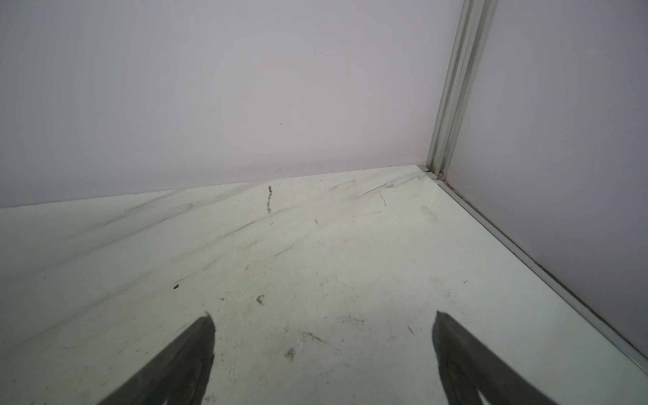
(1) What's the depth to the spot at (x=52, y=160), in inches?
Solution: The depth is 14.1 in.
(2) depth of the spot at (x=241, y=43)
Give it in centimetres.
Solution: It's about 32.1 cm away.
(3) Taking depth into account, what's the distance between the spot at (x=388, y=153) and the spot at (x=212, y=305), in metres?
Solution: Close to 0.379 m.
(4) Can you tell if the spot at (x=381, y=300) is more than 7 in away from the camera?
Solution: Yep.
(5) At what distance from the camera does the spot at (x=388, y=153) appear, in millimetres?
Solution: Approximately 451 mm.
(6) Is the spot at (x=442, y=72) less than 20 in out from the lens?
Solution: Yep.
